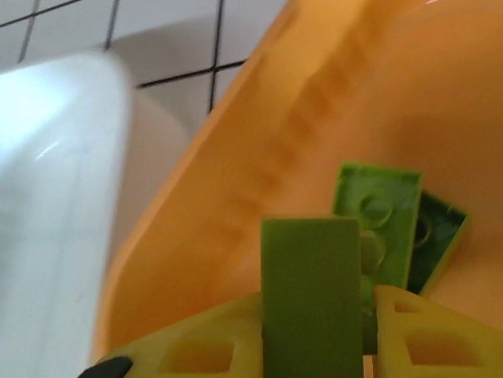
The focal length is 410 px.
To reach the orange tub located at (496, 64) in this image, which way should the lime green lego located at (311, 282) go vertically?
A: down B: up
B
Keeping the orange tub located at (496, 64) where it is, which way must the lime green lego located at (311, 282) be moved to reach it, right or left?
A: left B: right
B
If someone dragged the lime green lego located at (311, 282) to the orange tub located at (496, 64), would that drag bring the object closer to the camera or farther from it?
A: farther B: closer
A
